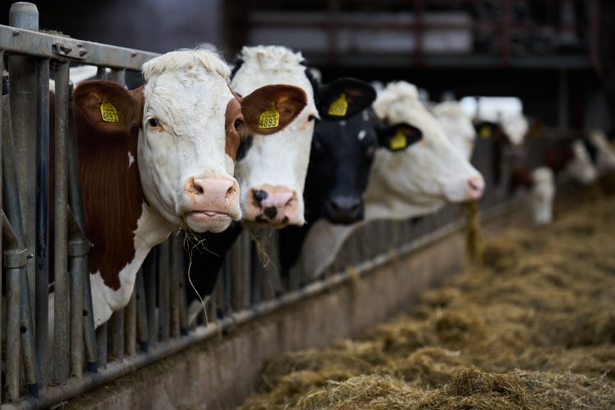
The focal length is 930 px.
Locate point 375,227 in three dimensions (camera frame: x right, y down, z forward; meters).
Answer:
(0.64, 0.21, 8.65)

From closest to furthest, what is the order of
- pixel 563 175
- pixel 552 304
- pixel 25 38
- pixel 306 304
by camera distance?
pixel 25 38 < pixel 306 304 < pixel 552 304 < pixel 563 175

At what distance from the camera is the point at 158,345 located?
4626mm

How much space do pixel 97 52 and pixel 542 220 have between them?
12.8 metres

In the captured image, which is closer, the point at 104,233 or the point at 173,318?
the point at 104,233

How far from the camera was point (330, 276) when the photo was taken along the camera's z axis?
288 inches

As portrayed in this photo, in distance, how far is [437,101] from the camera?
65.1ft

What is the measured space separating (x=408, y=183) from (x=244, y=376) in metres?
2.13

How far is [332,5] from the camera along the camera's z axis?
17595 millimetres

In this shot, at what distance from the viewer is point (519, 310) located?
26.9 feet

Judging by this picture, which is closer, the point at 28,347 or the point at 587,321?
the point at 28,347

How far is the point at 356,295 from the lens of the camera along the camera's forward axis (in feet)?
25.5

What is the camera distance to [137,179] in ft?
12.8

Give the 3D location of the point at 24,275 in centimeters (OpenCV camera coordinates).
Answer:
(-106, 26, 348)

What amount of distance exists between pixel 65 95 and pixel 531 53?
15.8 meters

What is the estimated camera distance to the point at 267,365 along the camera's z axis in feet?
19.1

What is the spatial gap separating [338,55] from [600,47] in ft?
20.8

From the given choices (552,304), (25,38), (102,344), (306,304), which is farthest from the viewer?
(552,304)

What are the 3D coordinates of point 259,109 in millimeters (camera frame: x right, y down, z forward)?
(-212, -423, 4098)

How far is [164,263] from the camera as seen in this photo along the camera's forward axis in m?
4.61

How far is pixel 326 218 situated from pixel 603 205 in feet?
42.3

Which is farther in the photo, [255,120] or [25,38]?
[255,120]

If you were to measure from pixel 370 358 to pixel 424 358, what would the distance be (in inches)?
29.5
